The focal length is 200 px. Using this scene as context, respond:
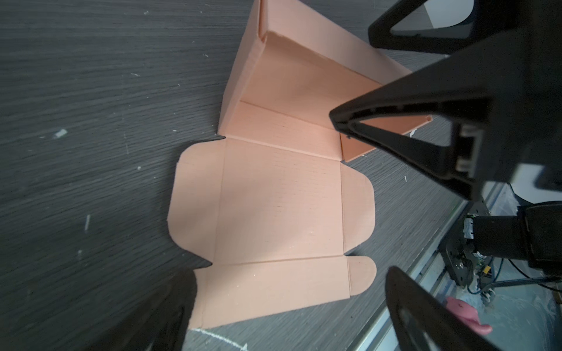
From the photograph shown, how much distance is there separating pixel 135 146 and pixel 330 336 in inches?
9.25

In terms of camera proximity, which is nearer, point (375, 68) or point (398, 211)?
point (375, 68)

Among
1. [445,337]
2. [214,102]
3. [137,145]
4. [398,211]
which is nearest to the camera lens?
[445,337]

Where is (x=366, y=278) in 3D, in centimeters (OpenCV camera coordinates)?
(8.9, 12.0, 22.6)

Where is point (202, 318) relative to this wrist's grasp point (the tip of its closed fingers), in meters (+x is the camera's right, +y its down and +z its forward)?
(-0.063, 0.054, 0.052)

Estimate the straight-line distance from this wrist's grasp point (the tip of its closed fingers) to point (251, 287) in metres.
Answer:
0.090

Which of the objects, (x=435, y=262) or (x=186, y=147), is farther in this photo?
(x=435, y=262)

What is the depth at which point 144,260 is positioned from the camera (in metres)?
0.136

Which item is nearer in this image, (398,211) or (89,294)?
(89,294)

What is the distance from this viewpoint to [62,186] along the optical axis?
12.4cm

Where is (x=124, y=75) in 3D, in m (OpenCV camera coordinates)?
(-0.127, -0.066, 0.152)

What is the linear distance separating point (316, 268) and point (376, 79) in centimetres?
16.8

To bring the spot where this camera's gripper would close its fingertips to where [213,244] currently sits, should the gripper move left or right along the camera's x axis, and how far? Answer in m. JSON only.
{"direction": "left", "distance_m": 0.059}

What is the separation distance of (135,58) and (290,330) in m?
0.252

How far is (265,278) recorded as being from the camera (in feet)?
0.568

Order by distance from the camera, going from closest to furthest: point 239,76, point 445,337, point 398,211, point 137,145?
point 445,337
point 239,76
point 137,145
point 398,211

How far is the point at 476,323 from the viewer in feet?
0.799

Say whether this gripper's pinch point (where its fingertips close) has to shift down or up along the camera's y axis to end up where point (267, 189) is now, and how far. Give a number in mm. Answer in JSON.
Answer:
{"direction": "up", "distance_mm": 31}

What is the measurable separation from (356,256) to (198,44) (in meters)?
0.264

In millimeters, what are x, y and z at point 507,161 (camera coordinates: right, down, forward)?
(78, -2, 70)

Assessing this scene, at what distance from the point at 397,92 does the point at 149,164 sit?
0.167 metres

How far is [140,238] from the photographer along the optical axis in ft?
0.452

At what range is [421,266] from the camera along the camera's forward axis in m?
0.280

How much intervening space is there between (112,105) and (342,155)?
223 millimetres

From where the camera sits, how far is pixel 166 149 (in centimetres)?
15.6

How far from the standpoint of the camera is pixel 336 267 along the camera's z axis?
210 millimetres

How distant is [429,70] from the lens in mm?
74
